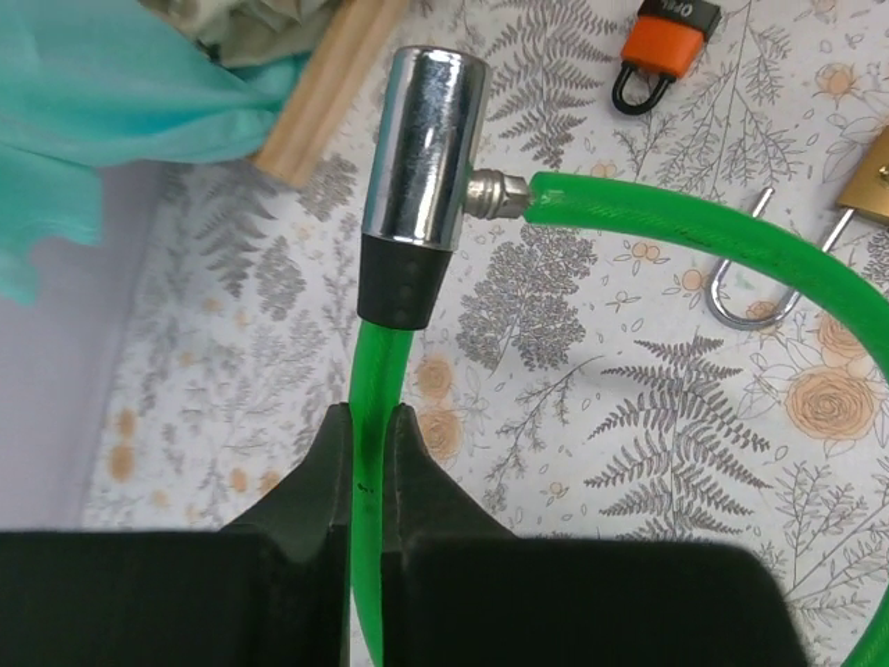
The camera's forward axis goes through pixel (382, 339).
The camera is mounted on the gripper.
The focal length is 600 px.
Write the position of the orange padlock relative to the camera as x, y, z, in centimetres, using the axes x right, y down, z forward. (18.0, -18.6, 36.2)
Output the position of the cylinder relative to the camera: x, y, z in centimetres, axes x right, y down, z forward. (1.1, -5.0, 11.7)
